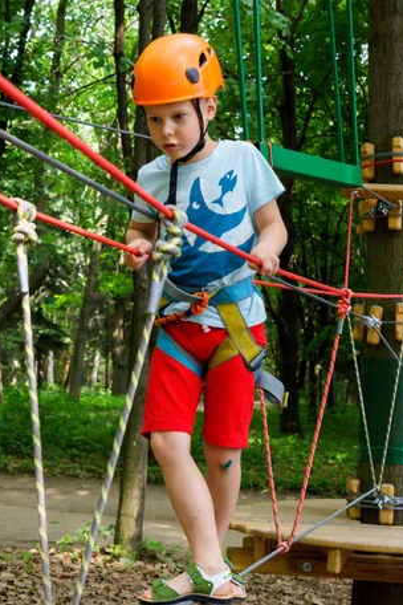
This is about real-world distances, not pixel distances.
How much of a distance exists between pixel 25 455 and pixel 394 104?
846cm

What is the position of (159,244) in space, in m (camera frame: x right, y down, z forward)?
(-0.10, -0.14, 2.27)

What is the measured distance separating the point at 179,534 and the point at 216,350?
6.13 meters

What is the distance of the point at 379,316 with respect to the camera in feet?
14.3

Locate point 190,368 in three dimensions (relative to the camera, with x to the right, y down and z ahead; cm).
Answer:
(-3, 18, 264)

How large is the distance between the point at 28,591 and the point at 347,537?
3596 mm

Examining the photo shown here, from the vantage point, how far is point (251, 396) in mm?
2718

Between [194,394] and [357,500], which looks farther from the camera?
[357,500]

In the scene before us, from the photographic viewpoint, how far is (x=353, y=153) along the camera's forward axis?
433cm

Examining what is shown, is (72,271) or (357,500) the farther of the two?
(72,271)

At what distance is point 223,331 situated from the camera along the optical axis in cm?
266

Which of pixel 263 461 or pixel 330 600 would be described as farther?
pixel 263 461

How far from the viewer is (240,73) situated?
365cm

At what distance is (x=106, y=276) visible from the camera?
18.4 m

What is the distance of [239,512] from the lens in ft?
12.8

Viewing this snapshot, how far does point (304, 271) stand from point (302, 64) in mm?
5805

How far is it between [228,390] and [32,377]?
938 millimetres

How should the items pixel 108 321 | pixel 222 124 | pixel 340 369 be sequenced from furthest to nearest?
pixel 108 321
pixel 340 369
pixel 222 124

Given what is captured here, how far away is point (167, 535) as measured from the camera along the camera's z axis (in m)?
8.38

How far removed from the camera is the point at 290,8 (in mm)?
13488

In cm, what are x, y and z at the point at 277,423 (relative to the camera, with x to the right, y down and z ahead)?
(140, 222, 1743)

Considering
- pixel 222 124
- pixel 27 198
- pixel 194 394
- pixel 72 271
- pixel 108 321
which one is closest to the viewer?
pixel 194 394

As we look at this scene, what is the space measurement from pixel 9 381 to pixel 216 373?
28.3 metres
